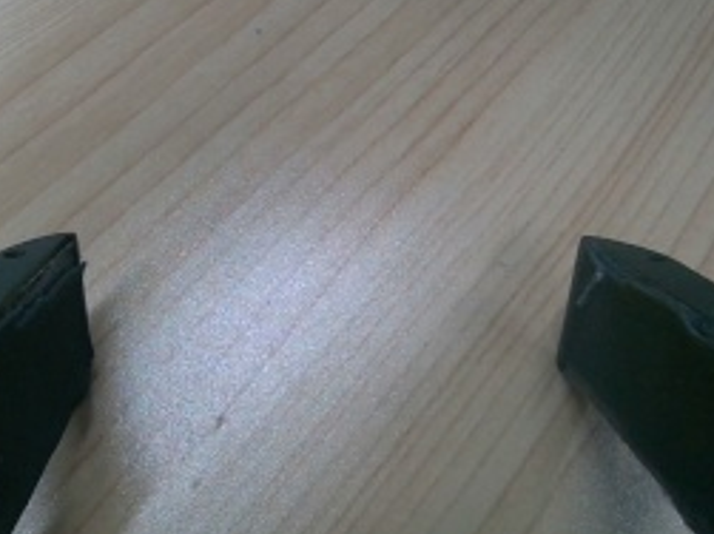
Query: Find the depth of the surface at (106, 166).
Result: 11.5 cm
Query: distance from camera to the surface at (260, 438)?
Result: 9.7 cm
Query: Tell me how far it is between the surface at (106, 166) and the surface at (12, 97).
Result: 2.7 cm
Query: Next: the surface at (260, 265) or the surface at (339, 12), which is closer to the camera?
Result: The surface at (260, 265)
Query: Next, the distance between the surface at (339, 12) and the surface at (632, 166).
Result: 7.0 cm
Query: Does the surface at (632, 166) lie beyond 5.3 cm of the camera?
Result: Yep
Query: depth from camera for the surface at (92, 52)
Result: 12.7 cm
